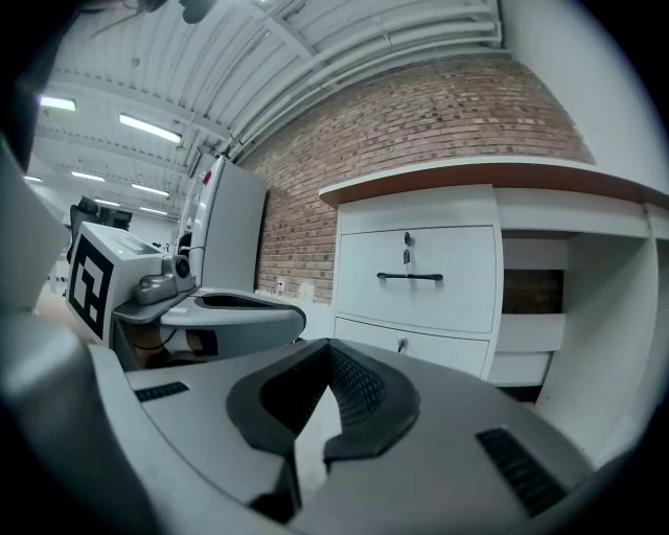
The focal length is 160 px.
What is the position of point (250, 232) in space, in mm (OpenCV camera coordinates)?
(-785, -294, 1405)

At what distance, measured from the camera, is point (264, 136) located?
1.906 metres

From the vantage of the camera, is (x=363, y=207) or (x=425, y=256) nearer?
(x=425, y=256)

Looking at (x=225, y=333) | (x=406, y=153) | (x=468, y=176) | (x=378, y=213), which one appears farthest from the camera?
(x=406, y=153)

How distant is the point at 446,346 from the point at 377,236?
0.781 ft

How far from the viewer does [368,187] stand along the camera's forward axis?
0.287 m

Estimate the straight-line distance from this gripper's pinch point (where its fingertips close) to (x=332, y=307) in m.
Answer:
0.248

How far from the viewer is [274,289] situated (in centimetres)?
134.6

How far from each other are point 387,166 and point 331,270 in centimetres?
74.9

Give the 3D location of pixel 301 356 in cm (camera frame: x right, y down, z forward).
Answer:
(-1.7, 5.1, 7.8)

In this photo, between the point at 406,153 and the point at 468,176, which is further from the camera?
the point at 406,153

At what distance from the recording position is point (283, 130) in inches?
65.28

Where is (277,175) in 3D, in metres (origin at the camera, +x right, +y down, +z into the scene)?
(-0.597, -0.964, 1.548)

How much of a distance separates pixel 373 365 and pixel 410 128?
4.164ft

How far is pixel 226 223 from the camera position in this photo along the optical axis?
1197 millimetres

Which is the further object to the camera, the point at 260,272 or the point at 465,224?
the point at 260,272

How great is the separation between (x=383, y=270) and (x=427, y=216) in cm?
12.9

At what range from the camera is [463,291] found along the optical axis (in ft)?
0.694

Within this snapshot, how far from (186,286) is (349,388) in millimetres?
157

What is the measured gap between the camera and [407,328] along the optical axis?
0.257m

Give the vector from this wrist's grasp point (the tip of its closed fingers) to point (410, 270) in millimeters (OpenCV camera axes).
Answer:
(147, -40, 159)

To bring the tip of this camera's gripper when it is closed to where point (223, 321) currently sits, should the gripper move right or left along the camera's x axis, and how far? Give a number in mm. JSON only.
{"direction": "left", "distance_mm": 64}

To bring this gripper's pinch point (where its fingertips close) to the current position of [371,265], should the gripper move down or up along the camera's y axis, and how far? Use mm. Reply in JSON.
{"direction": "up", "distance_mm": 47}

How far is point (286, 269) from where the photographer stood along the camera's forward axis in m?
1.275

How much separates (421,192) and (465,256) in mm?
141

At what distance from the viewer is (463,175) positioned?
19.5 cm

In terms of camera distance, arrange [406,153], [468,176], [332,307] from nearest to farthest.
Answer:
[468,176] < [332,307] < [406,153]
